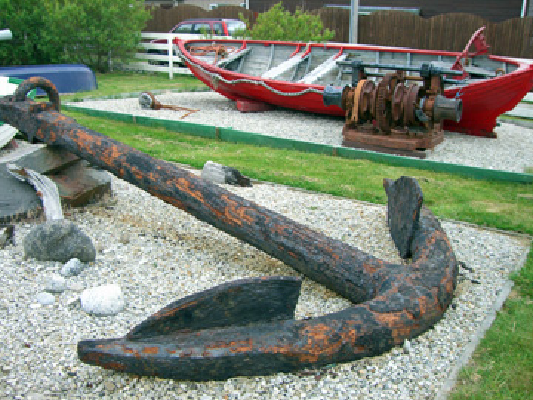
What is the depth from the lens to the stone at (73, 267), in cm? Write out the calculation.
Edge pixels: (60, 268), (84, 268)
Real size across the view ≈ 15.4 cm
Size in pixels = 84 - 60 = 24 px
Focal length ≈ 580 px
Distance from the camera = focal length × real size / size in pixels = 580 × 15.4 / 24 = 372.2 cm
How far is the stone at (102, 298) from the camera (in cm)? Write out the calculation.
Edge pixels: (79, 300), (125, 300)
Real size across the view ≈ 25.6 cm
Size in pixels = 125 - 79 = 46 px
Distance from the camera = focal length × real size / size in pixels = 580 × 25.6 / 46 = 322.8 cm
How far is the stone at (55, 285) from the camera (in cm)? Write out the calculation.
Edge pixels: (45, 284), (66, 284)
Real size across the view ≈ 12.8 cm
Size in pixels = 66 - 45 = 21 px
Distance from the camera = focal length × real size / size in pixels = 580 × 12.8 / 21 = 353.5 cm
